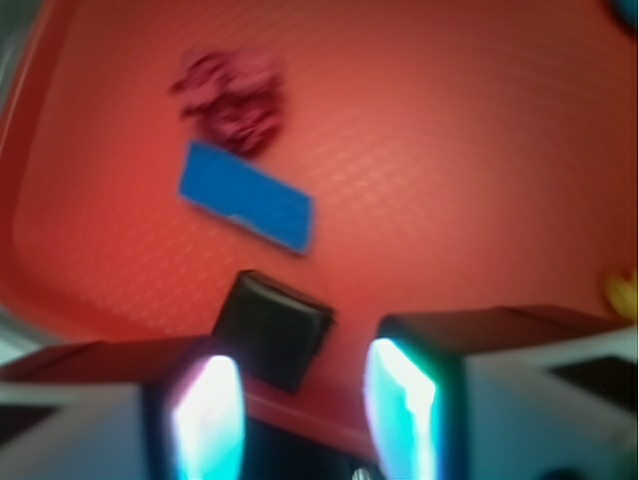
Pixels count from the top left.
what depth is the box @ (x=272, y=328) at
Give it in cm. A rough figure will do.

14 cm.

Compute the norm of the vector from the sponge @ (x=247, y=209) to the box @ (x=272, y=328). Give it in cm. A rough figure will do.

5 cm.

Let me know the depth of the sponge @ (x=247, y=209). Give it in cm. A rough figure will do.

14 cm.

